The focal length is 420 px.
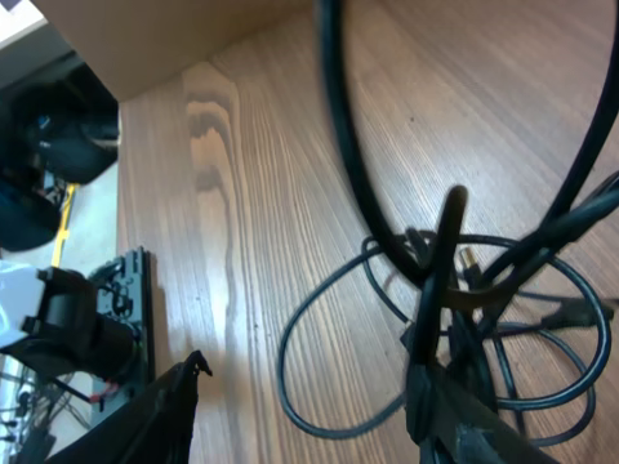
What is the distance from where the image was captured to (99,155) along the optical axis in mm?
2118

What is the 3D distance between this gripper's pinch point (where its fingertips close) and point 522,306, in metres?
0.351

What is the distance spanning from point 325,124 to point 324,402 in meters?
0.370

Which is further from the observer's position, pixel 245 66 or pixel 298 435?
pixel 245 66

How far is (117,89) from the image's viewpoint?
797mm

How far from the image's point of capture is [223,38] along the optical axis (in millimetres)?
779

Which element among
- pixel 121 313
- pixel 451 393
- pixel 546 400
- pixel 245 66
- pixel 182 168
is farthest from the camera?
pixel 245 66

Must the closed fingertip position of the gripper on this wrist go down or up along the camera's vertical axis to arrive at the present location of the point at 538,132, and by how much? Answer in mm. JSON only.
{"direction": "up", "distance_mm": 147}

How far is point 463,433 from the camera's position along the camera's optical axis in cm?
6.7

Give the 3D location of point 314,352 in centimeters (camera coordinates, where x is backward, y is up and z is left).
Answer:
(-43.0, -12.4, -0.5)

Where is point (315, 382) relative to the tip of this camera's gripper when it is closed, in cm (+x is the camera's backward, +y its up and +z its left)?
(-31.9, -11.4, -0.7)

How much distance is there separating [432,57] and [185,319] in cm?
48.5

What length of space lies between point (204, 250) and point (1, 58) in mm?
2088

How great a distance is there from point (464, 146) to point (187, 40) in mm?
552

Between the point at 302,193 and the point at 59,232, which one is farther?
the point at 59,232

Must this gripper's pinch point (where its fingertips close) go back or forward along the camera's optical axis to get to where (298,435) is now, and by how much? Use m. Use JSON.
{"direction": "forward", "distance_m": 0.300}

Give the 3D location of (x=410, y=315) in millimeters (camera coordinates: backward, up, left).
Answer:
(-416, -83, -101)

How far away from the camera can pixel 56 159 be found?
6.712 feet

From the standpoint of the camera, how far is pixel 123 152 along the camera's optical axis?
2.409ft

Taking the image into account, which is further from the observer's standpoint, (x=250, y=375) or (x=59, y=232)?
(x=59, y=232)

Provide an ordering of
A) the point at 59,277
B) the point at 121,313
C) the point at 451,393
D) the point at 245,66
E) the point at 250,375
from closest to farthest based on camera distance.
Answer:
the point at 451,393
the point at 59,277
the point at 250,375
the point at 121,313
the point at 245,66

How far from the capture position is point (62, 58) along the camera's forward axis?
80.59 inches

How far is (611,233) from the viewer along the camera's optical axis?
38.8 centimetres

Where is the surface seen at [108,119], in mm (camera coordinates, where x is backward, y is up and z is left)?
(-2117, 575, 1021)

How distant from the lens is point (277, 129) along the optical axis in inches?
24.43

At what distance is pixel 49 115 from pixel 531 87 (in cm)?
216.3

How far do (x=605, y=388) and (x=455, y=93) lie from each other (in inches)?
14.60
